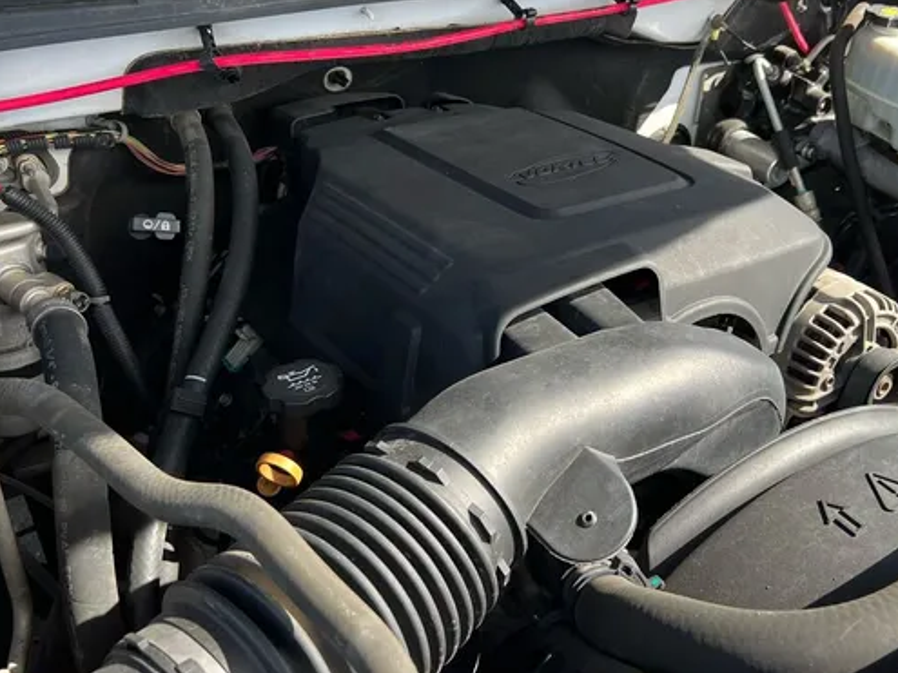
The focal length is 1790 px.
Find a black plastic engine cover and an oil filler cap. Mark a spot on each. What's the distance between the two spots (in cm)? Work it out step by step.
Black plastic engine cover: at (519, 236), depth: about 140.3 cm
Oil filler cap: at (302, 387), depth: about 135.4 cm
Offset across the image: about 20.1 cm
Depth offset = 140.3 - 135.4 = 4.9 cm
Distance = sqrt(offset across the image^2 + depth offset^2) = sqrt(20.1^2 + 4.9^2) = 20.7 cm
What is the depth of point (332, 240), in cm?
145.0
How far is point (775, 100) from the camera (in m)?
1.950
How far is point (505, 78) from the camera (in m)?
1.769
